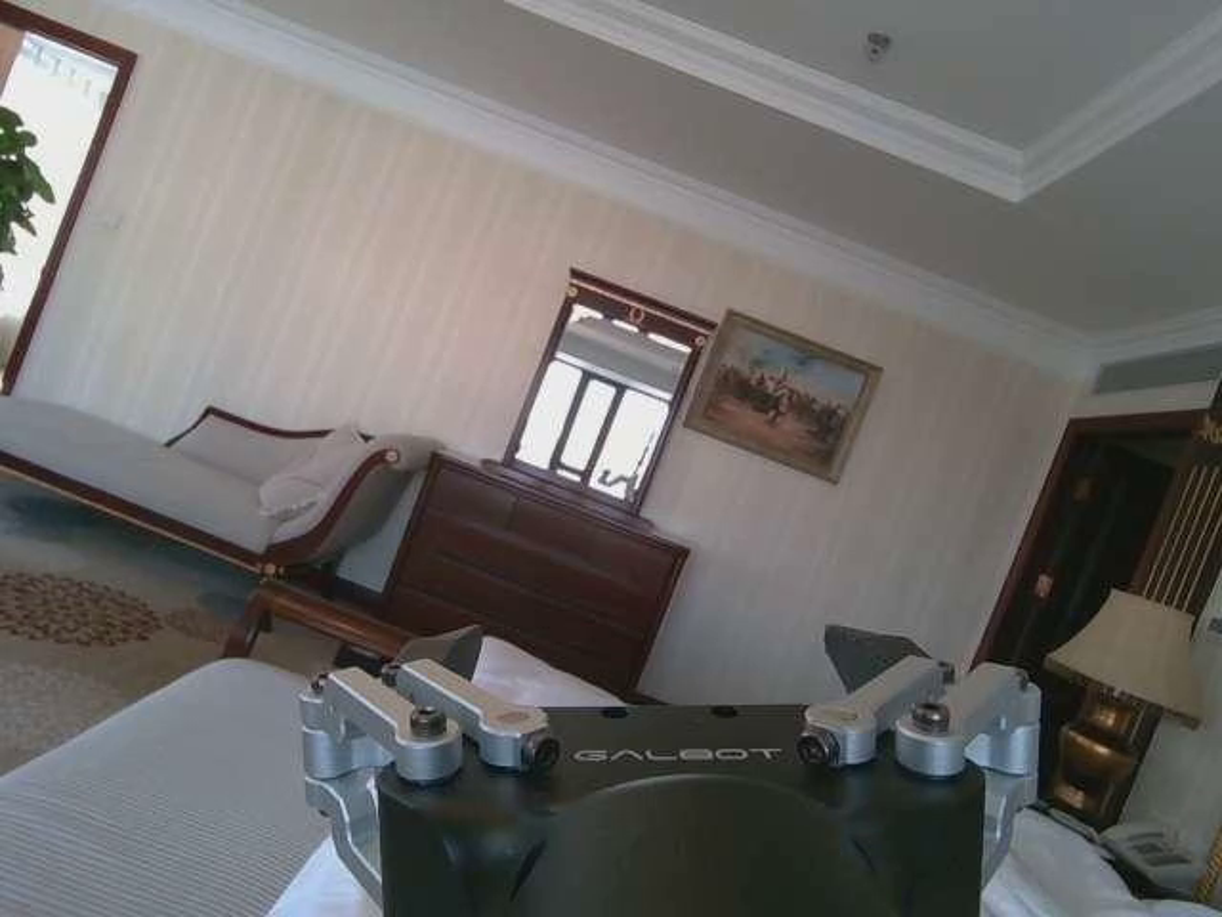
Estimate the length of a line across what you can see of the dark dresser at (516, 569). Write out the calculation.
Actual span: about 113.3 cm
Edge pixels: (408, 530), (659, 622)
Span in the image = sqrt((659 - 408)^2 + (622 - 530)^2) = 267 px
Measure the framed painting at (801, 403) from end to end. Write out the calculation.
Actual span: about 80.1 cm
Edge pixels: (705, 367), (859, 425)
Span in the image = sqrt((859 - 705)^2 + (425 - 367)^2) = 165 px
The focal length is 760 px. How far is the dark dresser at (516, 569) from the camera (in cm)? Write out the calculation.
Depth = focal length * actual span / span in the image = 760 * 113.3 / 267 = 322.5 cm
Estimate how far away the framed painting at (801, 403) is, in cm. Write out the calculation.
Depth = focal length * actual span / span in the image = 760 * 80.1 / 165 = 368.9 cm
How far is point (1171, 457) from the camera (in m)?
3.094
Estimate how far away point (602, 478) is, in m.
3.631
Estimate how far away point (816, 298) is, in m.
3.651
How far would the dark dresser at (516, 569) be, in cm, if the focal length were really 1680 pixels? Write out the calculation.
Depth = focal length * actual span / span in the image = 1680 * 113.3 / 267 = 712.9 cm
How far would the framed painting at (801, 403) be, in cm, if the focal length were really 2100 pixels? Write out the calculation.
Depth = focal length * actual span / span in the image = 2100 * 80.1 / 165 = 1019.5 cm
